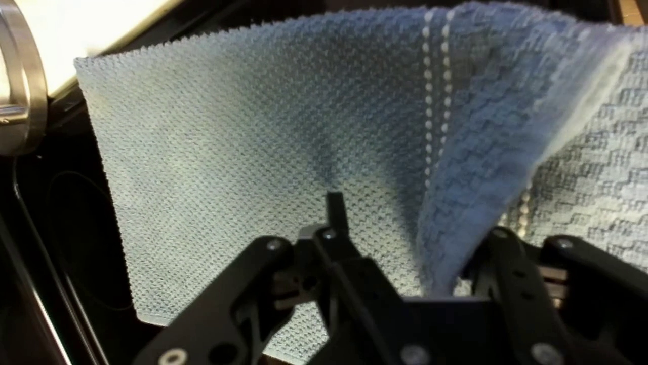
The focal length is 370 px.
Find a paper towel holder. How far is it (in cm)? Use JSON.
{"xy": [23, 108], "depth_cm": 32.4}
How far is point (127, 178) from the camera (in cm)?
28.5
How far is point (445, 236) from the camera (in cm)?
14.2
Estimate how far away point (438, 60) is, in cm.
14.4
